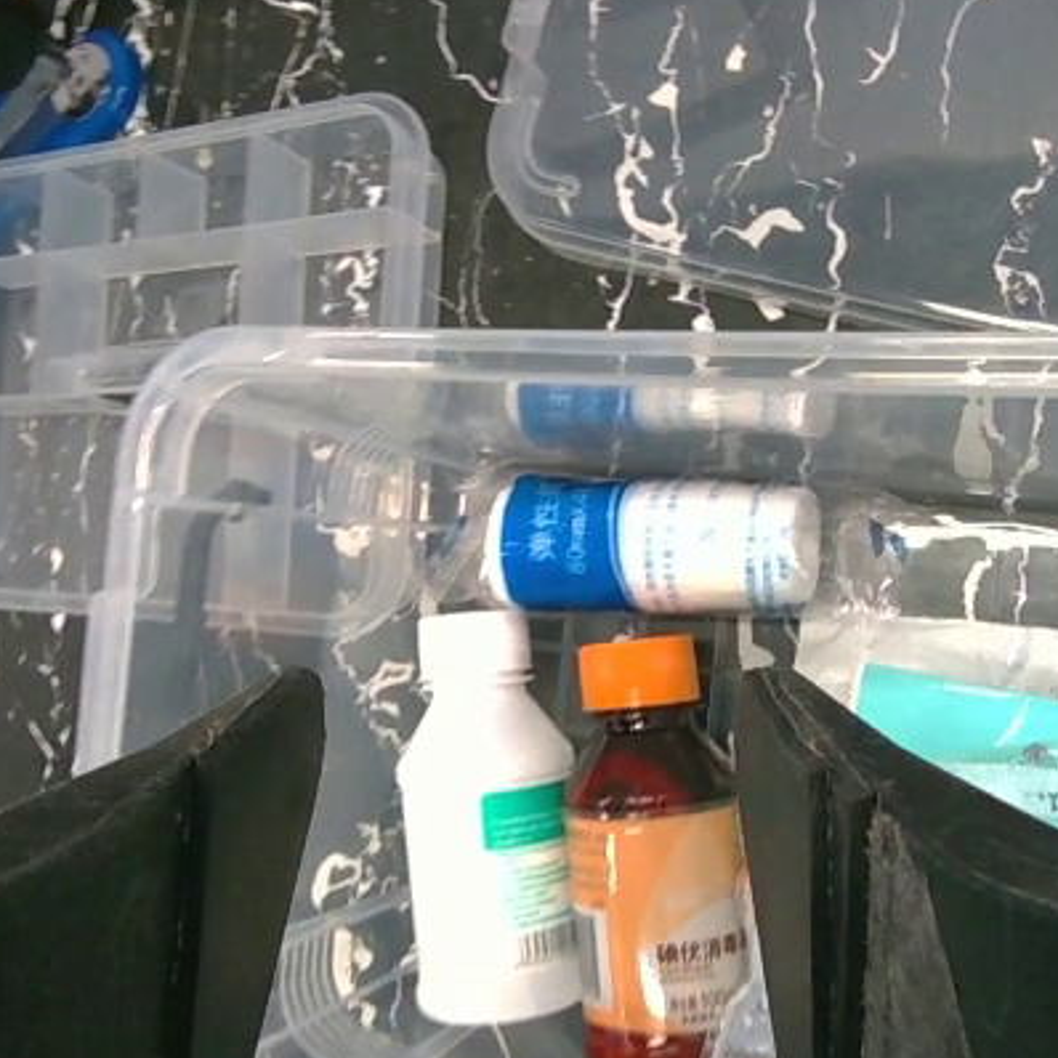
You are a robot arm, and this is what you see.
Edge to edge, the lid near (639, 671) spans 16 millimetres.
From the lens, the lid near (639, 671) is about 246 millimetres away.
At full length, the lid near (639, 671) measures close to 27 millimetres.
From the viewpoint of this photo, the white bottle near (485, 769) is 255 millimetres away.
